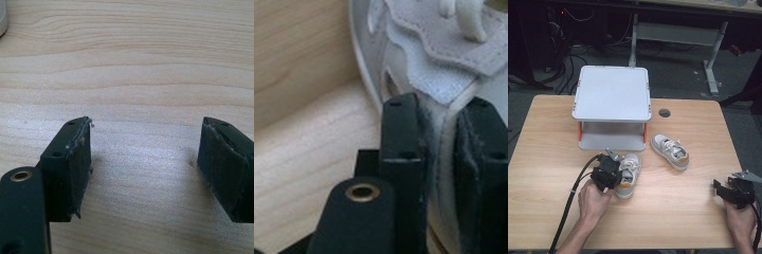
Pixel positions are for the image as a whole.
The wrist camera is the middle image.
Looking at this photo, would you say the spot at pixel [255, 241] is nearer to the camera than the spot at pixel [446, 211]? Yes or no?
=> no
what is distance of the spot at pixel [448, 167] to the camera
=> roughly 9.4 centimeters
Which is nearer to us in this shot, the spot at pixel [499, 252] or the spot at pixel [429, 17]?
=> the spot at pixel [499, 252]
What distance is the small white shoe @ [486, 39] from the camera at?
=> roughly 9.6 centimeters
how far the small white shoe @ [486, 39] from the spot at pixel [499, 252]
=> roughly 4.8 centimeters
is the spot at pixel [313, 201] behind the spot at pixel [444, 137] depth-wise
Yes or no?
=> yes
